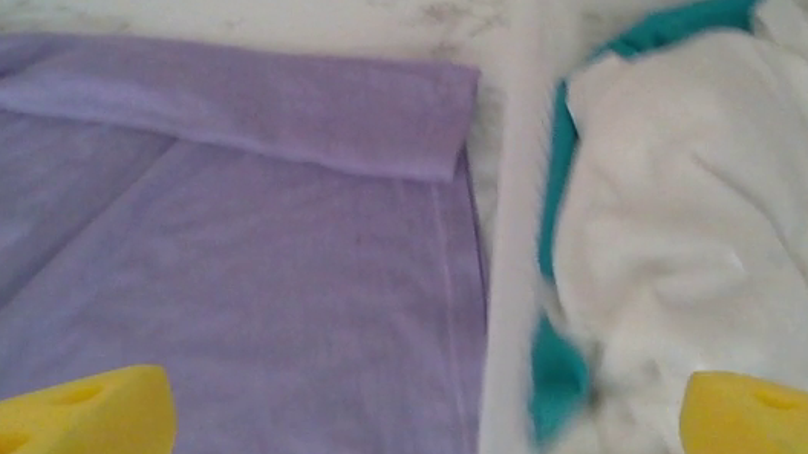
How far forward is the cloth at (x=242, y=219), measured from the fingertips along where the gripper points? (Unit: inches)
Approx. 9.7 in.

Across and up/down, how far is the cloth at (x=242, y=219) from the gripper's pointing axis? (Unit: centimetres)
11.2 cm left, then 10.8 cm down.

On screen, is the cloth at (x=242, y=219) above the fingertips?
Yes.

